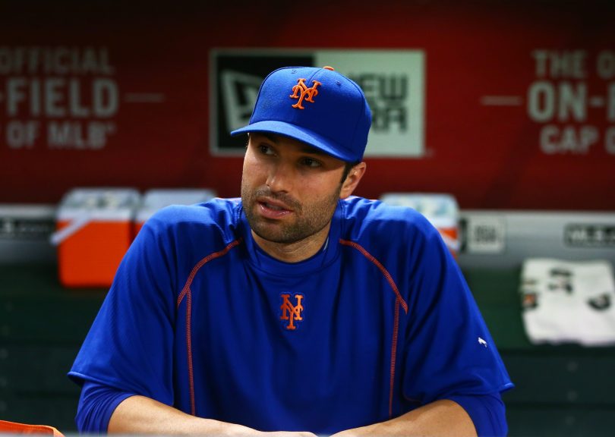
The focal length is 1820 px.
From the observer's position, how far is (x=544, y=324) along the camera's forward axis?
6488mm

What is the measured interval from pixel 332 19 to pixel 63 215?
1.41 meters

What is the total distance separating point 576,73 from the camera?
25.0 feet

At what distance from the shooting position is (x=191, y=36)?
303 inches

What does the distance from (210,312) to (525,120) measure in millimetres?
4626

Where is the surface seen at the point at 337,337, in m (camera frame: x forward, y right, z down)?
(3.21, 0.05, 0.21)

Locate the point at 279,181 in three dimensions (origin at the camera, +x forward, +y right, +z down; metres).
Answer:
(3.01, -0.05, -0.06)

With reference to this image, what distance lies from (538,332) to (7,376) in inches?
75.6

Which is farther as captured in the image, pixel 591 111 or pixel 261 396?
pixel 591 111

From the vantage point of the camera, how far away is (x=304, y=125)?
3020 millimetres

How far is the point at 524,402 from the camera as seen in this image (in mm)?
6437

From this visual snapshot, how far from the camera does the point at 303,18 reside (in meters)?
7.61

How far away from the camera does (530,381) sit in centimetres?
641

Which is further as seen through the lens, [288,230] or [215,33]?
[215,33]

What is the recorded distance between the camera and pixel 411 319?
329 centimetres

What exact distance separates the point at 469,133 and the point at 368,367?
4582 millimetres

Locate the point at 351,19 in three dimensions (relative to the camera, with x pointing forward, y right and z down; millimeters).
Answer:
(7574, 182, -829)

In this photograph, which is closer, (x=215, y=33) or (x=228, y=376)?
(x=228, y=376)

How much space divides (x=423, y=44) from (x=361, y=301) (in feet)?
14.8

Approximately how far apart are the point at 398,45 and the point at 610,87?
35.8 inches

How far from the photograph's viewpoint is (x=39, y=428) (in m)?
2.49
